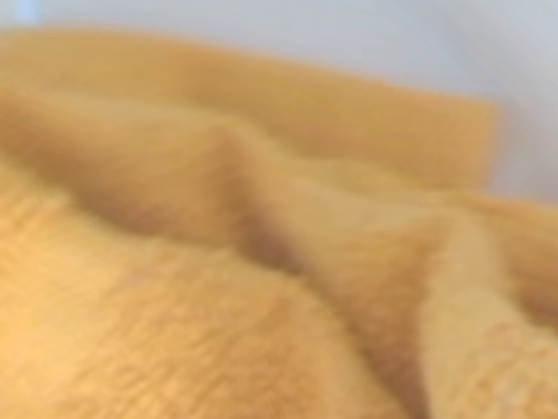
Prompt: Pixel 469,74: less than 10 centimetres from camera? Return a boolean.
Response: False

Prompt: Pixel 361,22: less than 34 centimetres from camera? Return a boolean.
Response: True

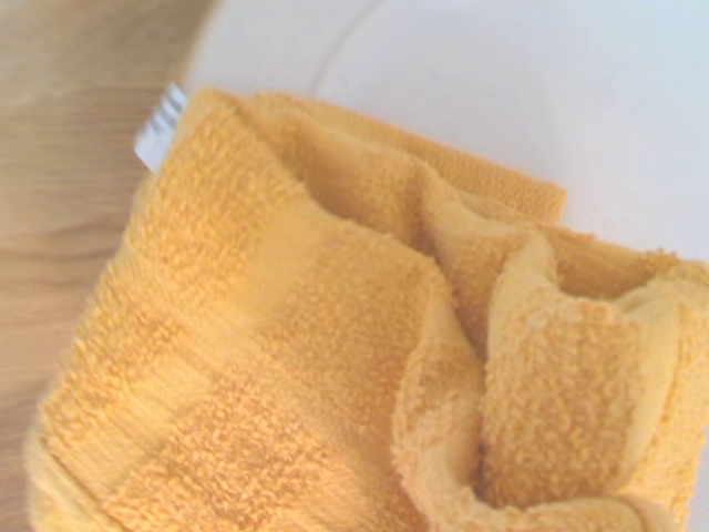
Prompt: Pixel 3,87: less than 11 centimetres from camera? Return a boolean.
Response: False

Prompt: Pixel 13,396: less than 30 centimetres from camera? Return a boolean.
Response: True

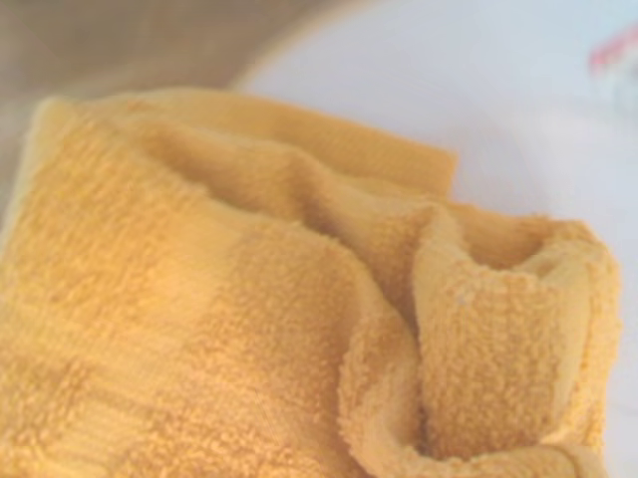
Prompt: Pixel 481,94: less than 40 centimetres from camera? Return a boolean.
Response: True

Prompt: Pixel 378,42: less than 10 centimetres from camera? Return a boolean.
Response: False

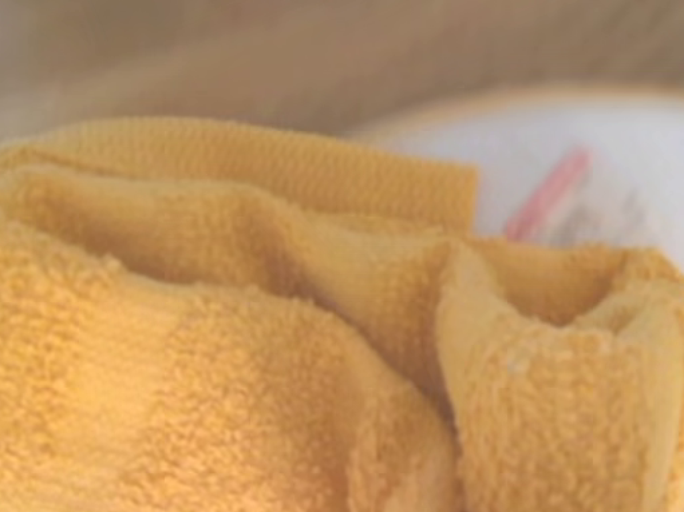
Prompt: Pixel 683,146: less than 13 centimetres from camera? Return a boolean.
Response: False

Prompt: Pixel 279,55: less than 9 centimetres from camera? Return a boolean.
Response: False

